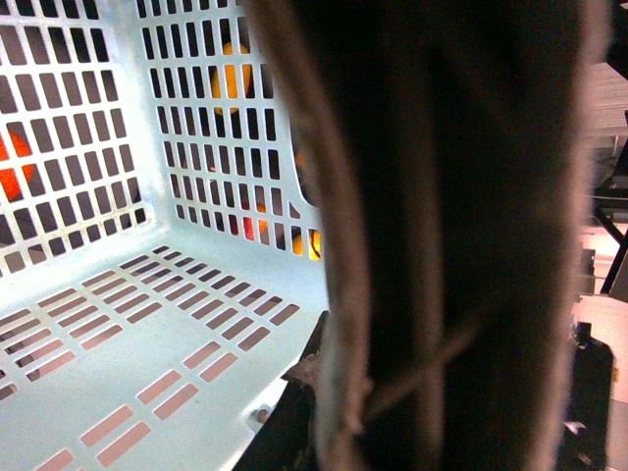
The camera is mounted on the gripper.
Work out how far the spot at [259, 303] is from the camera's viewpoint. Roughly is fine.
273 millimetres.
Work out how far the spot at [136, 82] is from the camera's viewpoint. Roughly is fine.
298 millimetres.
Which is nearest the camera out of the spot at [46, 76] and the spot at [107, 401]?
The spot at [107, 401].
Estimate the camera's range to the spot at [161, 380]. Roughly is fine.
221 millimetres.
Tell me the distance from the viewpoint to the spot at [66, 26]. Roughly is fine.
263 millimetres.
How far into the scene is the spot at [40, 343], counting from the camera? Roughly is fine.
244 millimetres.
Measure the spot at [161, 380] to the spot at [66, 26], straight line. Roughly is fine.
243 millimetres.
